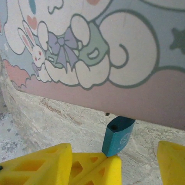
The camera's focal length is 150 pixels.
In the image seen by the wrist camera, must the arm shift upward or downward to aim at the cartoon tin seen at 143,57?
The gripper should go up.

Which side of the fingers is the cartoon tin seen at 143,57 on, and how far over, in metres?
Close to 0.008m to the right.

